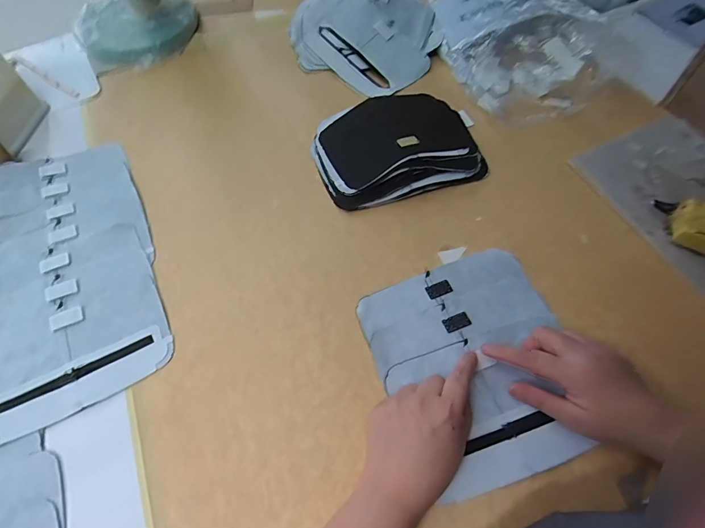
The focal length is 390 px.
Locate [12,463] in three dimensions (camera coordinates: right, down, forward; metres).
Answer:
(-0.323, 0.189, 0.371)

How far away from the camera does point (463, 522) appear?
33.7 cm

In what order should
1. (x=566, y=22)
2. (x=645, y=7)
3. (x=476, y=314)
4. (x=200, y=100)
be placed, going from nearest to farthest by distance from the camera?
(x=476, y=314), (x=566, y=22), (x=200, y=100), (x=645, y=7)

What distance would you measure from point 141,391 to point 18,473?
12.3cm

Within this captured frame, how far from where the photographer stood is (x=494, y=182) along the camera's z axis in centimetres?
52.6

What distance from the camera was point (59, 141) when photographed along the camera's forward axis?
60.2 centimetres

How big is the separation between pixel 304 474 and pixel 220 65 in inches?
26.69

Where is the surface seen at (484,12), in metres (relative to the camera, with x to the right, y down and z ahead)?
(0.218, -0.417, 0.647)

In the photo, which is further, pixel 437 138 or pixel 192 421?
pixel 437 138

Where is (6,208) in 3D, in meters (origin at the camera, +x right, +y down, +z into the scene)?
(-0.464, -0.074, 0.525)

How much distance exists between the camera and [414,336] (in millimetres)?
422

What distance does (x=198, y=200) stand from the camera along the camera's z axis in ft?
1.857

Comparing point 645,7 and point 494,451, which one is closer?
point 494,451

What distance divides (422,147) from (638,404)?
1.192ft

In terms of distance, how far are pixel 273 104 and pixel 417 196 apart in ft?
1.054

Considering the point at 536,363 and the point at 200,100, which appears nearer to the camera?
the point at 536,363

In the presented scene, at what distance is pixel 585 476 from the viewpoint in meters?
0.351

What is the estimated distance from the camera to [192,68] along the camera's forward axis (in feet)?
2.287

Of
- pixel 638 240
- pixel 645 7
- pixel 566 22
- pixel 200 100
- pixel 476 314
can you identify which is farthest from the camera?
pixel 645 7

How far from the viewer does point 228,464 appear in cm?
36.2

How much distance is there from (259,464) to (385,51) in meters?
0.606

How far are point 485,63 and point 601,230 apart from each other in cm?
33.6

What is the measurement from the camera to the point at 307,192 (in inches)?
21.11
